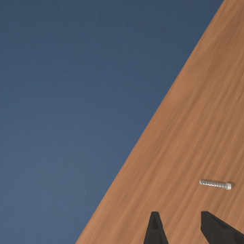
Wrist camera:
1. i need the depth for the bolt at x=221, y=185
22.7 centimeters
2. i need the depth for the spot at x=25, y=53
116.1 centimeters
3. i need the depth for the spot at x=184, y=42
112.0 centimeters
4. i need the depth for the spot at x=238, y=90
25.8 centimeters
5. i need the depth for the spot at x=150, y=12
117.8 centimeters
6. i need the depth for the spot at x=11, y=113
108.2 centimeters
